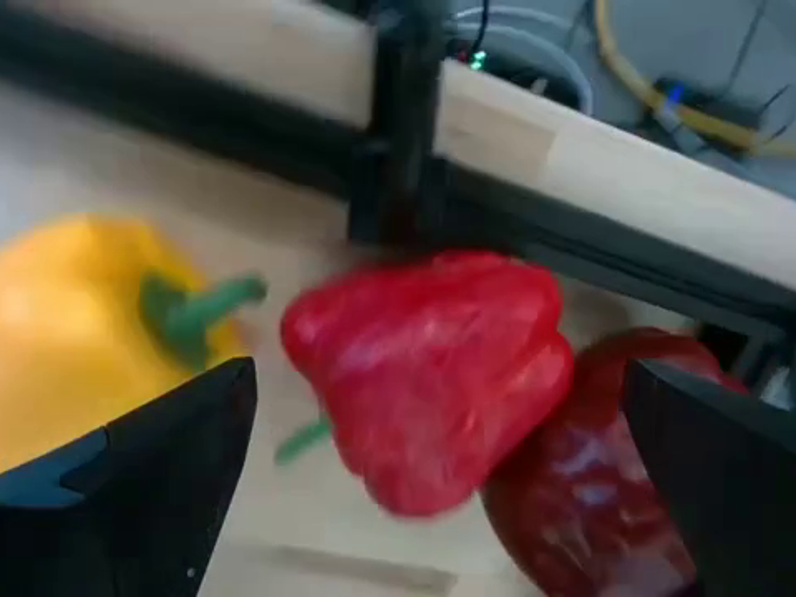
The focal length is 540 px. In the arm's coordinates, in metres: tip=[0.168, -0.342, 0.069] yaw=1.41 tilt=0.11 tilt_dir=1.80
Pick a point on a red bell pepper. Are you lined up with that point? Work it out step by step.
Red bell pepper: pixel (430, 390)
Where the gripper would land: (430, 337)
Error right in the image ≈ -0.001 m
Error up in the image ≈ -0.012 m
Image right, in the arm's axes = (cos(yaw), sin(yaw)) = (cos(1.41), sin(1.41)) = (0.160, 0.987)
Image up, in the arm's axes = (-sin(yaw), cos(yaw)) = (-0.987, 0.160)
Move = error right × image right + error up × image up = -0.001 × (0.160, 0.987) + (-0.012) × (-0.987, 0.160) = (0.012, -0.003) m
Goal = tip + move = (0.168, -0.342) + (0.012, -0.003) = (0.180, -0.345) m
Length of the move = √(0.012² + (-0.003)²) = 0.012 m
Lined up (within 0.02 m)? 0.012 < 0.02, so yes
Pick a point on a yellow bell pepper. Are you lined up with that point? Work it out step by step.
Yellow bell pepper: pixel (32, 373)
Where the gripper would land: (430, 337)
Error right in the image ≈ -0.093 m
Error up in the image ≈ -0.003 m
Image right, in the arm's axes = (cos(yaw), sin(yaw)) = (cos(1.41), sin(1.41)) = (0.160, 0.987)
Image up, in the arm's axes = (-sin(yaw), cos(yaw)) = (-0.987, 0.160)
Move = error right × image right + error up × image up = -0.093 × (0.160, 0.987) + (-0.003) × (-0.987, 0.160) = (-0.012, -0.092) m
Goal = tip + move = (0.168, -0.342) + (-0.012, -0.092) = (0.156, -0.434) m
Length of the move = √((-0.012)² + (-0.092)²) = 0.093 m
Lined up (within 0.02 m)? 0.093 ≥ 0.02, so no
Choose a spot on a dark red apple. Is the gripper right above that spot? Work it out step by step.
Dark red apple: pixel (602, 473)
Where the gripper would land: (430, 337)
Error right in the image ≈ 0.054 m
Error up in the image ≈ -0.049 m
Image right, in the arm's axes = (cos(yaw), sin(yaw)) = (cos(1.41), sin(1.41)) = (0.160, 0.987)
Image up, in the arm's axes = (-sin(yaw), cos(yaw)) = (-0.987, 0.160)
Move = error right × image right + error up × image up = 0.054 × (0.160, 0.987) + (-0.049) × (-0.987, 0.160) = (0.057, 0.045) m
Goal = tip + move = (0.168, -0.342) + (0.057, 0.045) = (0.225, -0.297) m
Length of the move = √(0.057² + 0.045²) = 0.073 m
Lined up (within 0.02 m)? 0.073 ≥ 0.02, so no
